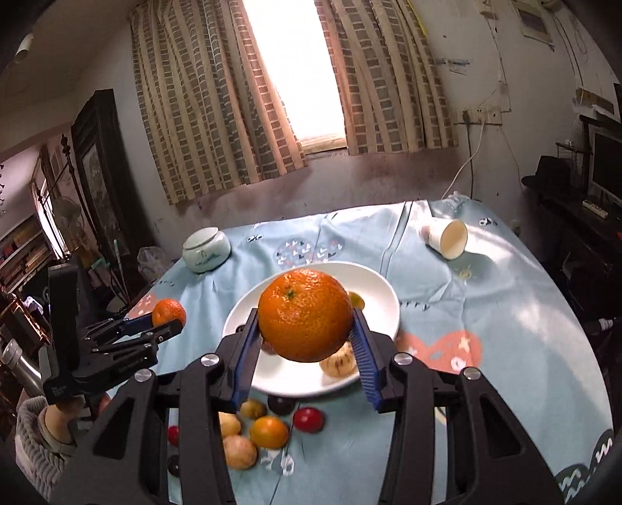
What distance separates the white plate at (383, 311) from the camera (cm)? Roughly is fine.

Roughly 32 centimetres.

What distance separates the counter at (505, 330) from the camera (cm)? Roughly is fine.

Roughly 22 centimetres.

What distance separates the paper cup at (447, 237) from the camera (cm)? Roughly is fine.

Roughly 36 centimetres.

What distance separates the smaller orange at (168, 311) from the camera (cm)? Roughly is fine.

Roughly 23 centimetres.

